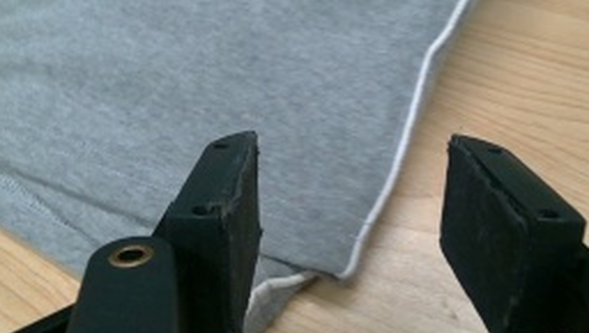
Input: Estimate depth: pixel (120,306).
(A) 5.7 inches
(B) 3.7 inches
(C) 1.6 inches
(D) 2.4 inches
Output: (D)
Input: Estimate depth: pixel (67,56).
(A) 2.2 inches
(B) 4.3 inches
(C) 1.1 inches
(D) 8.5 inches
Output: (D)
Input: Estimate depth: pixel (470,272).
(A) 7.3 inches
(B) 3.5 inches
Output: (B)
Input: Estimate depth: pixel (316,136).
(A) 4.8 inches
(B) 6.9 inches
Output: (B)
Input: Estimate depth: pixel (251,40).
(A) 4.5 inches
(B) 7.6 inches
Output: (B)
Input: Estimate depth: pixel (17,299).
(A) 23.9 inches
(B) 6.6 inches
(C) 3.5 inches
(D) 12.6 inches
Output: (B)
